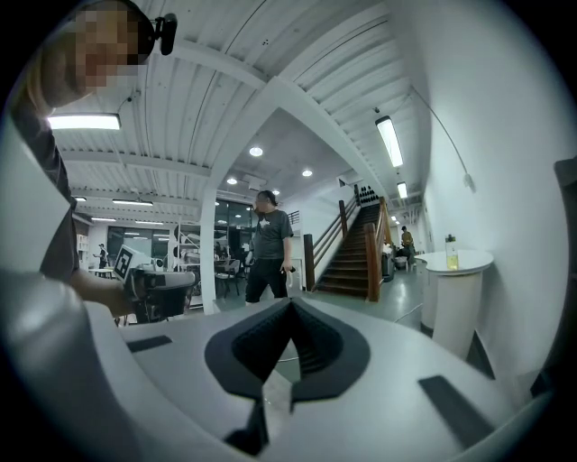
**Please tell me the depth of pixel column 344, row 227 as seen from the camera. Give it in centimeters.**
Approximately 439.2 centimeters.

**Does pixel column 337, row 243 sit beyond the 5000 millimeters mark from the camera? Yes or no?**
No

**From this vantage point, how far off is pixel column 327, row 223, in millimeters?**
3872 millimeters from the camera.

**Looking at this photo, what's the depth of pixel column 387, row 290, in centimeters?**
Approximately 230.1 centimeters.

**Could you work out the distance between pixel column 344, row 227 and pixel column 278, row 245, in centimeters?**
It's about 360.2 centimeters.

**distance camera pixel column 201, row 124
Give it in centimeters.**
Around 135.4 centimeters.

